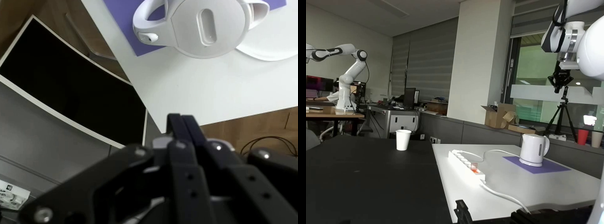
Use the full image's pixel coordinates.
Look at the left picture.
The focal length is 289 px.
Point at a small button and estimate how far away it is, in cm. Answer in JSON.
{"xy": [149, 38], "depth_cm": 44.3}
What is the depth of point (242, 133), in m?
1.91
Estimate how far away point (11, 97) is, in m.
1.26
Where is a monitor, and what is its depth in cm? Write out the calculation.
Location: (69, 81)
Edges: (11, 45), (143, 135)
Size in pixels = sqrt((143 - 11)^2 + (135 - 45)^2) = 160 px
True size ≈ 72.0 cm
Distance = focal length * true size / size in pixels = 289 * 72.0 / 160 = 130.1 cm
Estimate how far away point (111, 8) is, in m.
0.61
